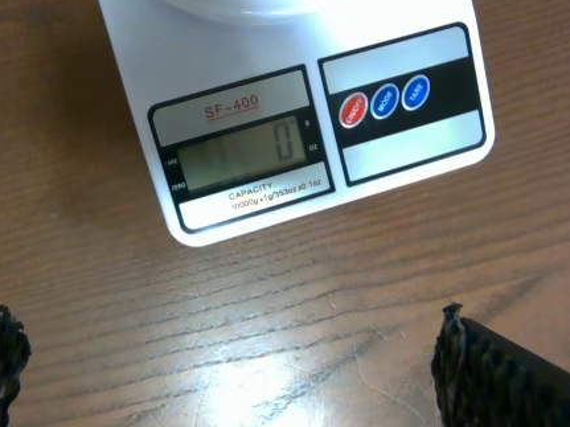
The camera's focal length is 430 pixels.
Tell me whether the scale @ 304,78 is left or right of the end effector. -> right
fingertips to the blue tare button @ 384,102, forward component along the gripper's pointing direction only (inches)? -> 4.4 inches
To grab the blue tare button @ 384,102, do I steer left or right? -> right
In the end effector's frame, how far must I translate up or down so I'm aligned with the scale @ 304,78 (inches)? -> up: 1.4 inches
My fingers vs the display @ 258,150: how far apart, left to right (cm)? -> right: 1.1 centimeters
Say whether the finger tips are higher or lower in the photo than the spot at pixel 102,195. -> lower
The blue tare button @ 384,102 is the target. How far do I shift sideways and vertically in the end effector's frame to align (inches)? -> right: 2.6 inches, up: 1.0 inches
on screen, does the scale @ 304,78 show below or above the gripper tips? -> above
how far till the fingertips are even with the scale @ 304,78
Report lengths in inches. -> 4.4 inches
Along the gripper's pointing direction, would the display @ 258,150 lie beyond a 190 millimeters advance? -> no
